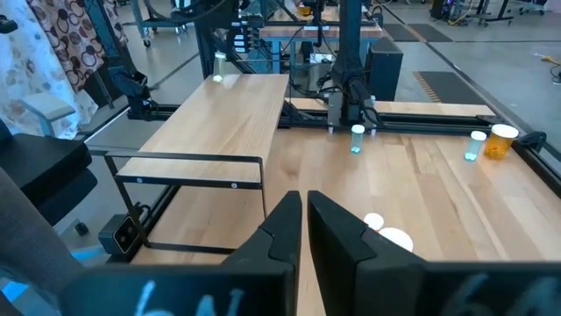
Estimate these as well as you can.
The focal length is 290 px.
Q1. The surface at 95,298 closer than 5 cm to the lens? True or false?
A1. True

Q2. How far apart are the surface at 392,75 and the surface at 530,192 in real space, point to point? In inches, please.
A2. About 83 in

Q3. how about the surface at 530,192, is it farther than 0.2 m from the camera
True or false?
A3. True

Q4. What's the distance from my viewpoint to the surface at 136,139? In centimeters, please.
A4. About 243 cm

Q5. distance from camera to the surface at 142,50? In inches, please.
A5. About 168 in

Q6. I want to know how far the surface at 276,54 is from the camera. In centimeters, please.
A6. About 203 cm

